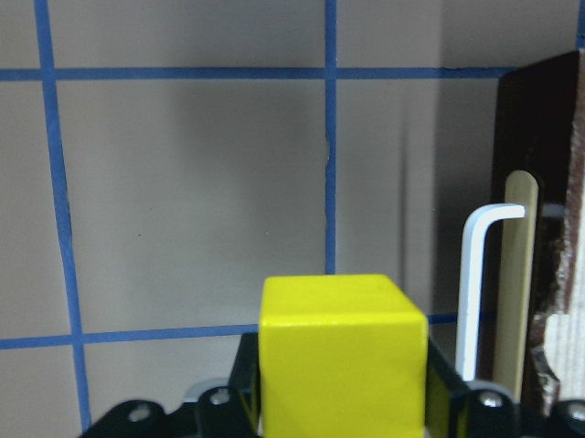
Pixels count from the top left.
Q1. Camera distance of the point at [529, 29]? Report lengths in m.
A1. 0.404 m

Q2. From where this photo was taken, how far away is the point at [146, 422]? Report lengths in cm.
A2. 9.8 cm

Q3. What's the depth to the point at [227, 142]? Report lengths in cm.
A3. 39.1 cm

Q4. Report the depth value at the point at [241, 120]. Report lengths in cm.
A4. 38.9 cm

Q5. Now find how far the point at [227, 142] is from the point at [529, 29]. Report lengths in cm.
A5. 30.5 cm

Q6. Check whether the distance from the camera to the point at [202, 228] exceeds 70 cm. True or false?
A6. false

